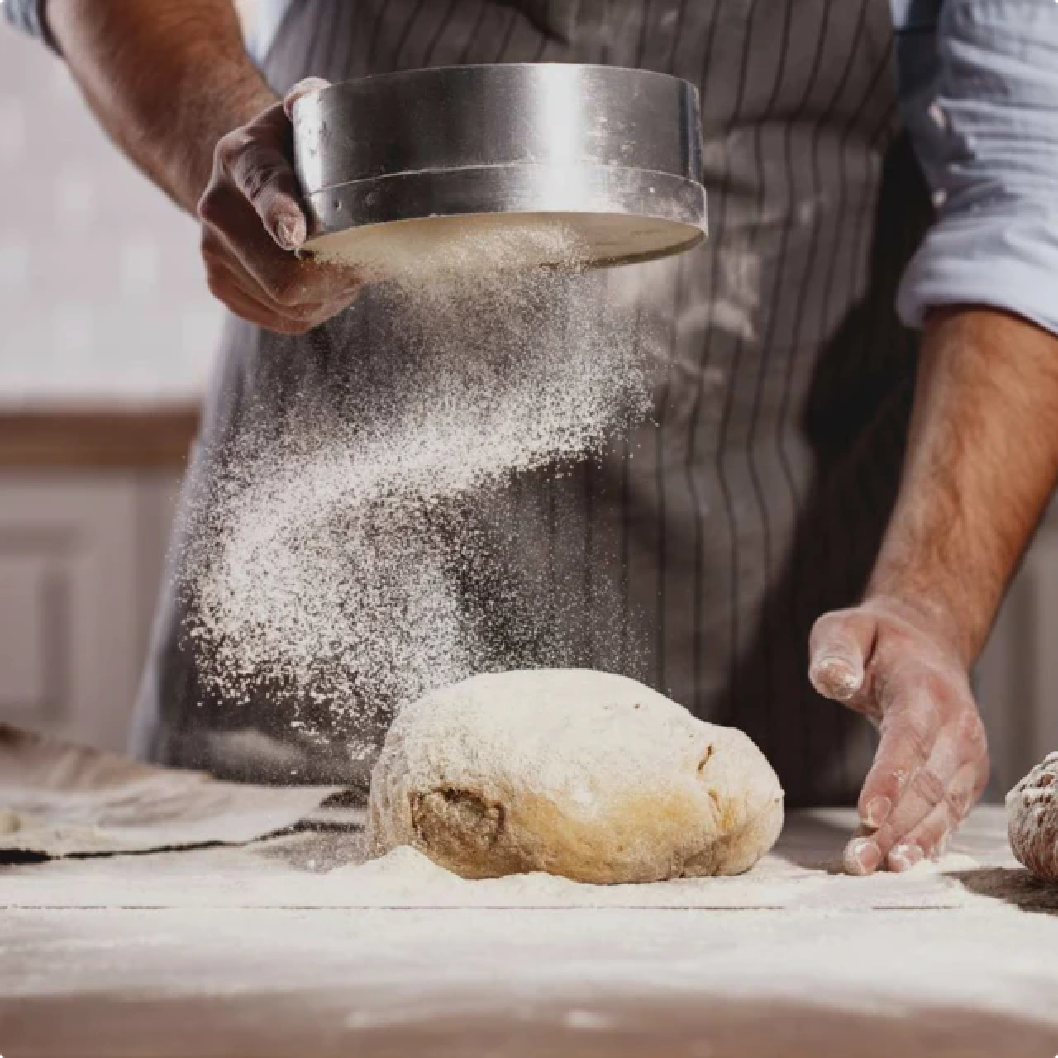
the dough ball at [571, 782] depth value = 131cm
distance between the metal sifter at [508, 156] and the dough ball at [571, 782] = 33cm
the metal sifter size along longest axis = 20cm
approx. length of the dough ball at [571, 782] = 22cm
